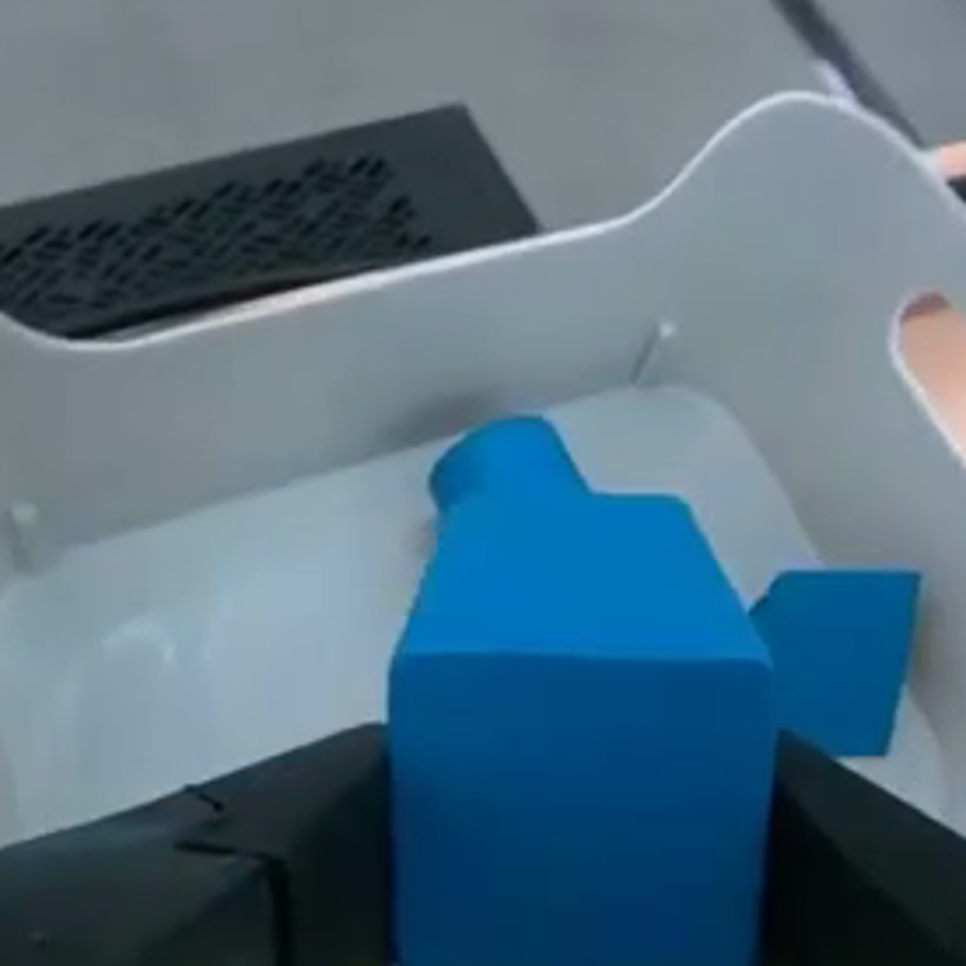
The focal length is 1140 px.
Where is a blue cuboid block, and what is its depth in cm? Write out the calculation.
Pixel: (582, 666)
Edge pixels: (389, 700), (770, 714)
Apparent size = √((770 − 389)² + (714 − 700)²) = 381 px
Physical size ≈ 2.9 cm
Depth = focal length × physical size ÷ apparent size = 1140 × 2.9 ÷ 381 = 8.7 cm
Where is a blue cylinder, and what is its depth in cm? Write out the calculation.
Pixel: (512, 453)
Edge pixels: (432, 469), (568, 451)
Apparent size = √((568 − 432)² + (469 − 451)²) = 137 px
Physical size ≈ 2.9 cm
Depth = focal length × physical size ÷ apparent size = 1140 × 2.9 ÷ 137 = 24.1 cm
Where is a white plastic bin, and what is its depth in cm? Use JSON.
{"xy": [124, 516], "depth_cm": 22.8}
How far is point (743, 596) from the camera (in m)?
0.252
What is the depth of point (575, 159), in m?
1.447
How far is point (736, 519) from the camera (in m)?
0.260
